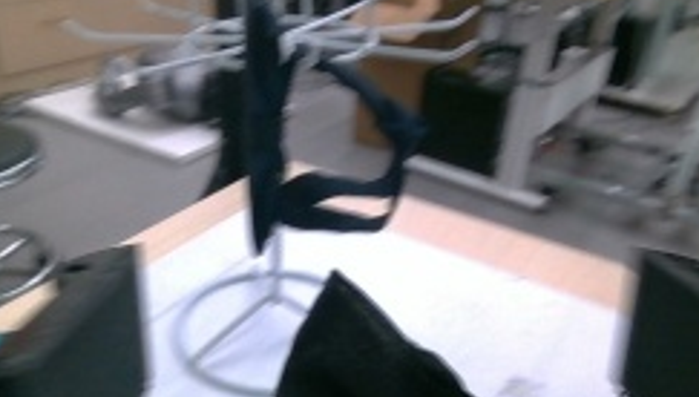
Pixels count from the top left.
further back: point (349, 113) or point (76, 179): point (349, 113)
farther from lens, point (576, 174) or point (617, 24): point (617, 24)
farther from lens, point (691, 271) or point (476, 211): point (476, 211)
